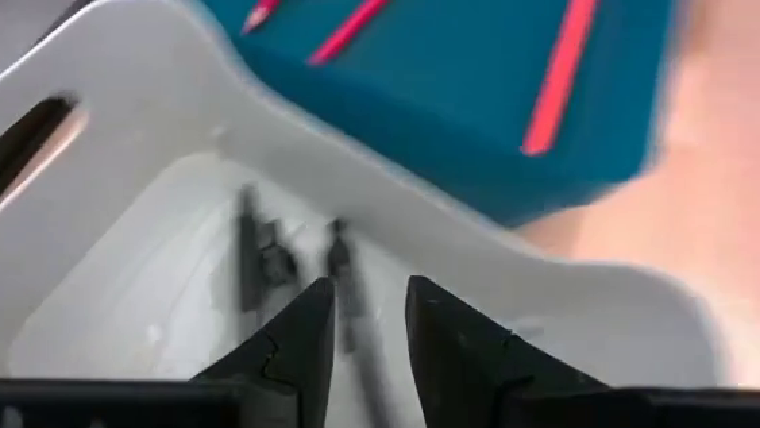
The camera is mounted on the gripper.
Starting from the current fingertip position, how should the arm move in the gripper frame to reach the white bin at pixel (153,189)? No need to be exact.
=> 9 cm left, 0 cm up and 9 cm forward
